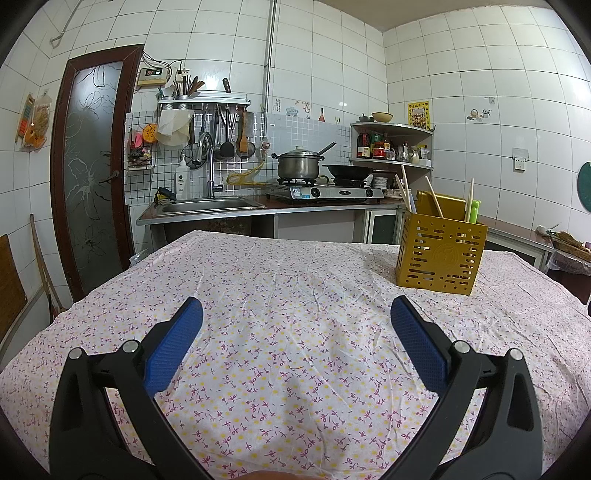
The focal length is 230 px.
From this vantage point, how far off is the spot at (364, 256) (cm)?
48.5 centimeters.
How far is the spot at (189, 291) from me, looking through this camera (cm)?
30.7 centimeters.
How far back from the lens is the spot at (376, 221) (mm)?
1395 millimeters.
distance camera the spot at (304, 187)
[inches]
46.2 inches.
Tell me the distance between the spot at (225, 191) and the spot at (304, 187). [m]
0.535 meters.
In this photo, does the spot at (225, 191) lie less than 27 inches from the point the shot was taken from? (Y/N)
N.
